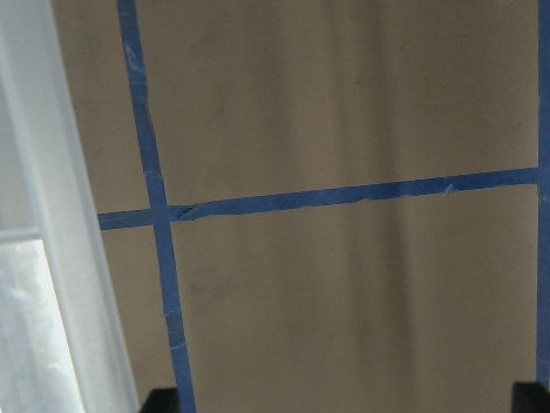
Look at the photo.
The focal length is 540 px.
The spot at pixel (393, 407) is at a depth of 36 cm.
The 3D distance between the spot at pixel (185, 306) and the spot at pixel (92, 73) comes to 15 cm.
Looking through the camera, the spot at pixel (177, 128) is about 31 cm away.
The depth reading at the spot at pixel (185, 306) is 34 cm.
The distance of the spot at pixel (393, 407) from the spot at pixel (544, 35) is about 25 cm.
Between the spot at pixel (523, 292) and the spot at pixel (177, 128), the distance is 24 cm.
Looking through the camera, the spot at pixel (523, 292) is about 35 cm away.
